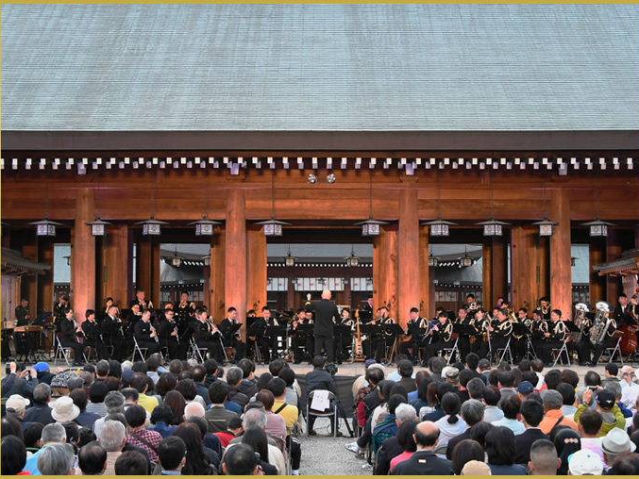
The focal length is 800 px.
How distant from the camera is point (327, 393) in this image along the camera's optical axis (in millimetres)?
11359

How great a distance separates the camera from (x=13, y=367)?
35.2 feet

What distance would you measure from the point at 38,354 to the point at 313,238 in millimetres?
10584

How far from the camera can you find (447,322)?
1765cm

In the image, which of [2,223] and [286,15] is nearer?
[2,223]

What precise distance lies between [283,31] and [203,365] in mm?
15090

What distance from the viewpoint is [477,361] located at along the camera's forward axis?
11.8m

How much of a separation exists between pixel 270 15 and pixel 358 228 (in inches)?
280

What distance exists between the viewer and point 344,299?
3209 centimetres

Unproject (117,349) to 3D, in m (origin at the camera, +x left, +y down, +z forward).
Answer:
(4.40, 2.40, 17.40)

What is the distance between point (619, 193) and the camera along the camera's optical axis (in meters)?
18.8

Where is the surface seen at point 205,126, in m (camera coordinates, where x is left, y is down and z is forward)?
(2.63, -2.59, 18.35)

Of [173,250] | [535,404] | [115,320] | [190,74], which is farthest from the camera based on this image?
[173,250]

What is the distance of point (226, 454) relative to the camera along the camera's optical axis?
577 centimetres

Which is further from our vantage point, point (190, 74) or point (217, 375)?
point (190, 74)

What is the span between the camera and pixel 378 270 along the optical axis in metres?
19.6

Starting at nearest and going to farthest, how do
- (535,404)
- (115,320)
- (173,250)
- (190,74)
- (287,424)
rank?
(535,404), (287,424), (115,320), (190,74), (173,250)

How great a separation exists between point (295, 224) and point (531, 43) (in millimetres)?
9050

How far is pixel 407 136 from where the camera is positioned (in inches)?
695

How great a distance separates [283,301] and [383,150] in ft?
50.7

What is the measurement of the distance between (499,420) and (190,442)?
329 centimetres

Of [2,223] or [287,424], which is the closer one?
[287,424]

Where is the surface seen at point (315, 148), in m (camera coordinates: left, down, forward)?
(0.08, -2.04, 17.88)
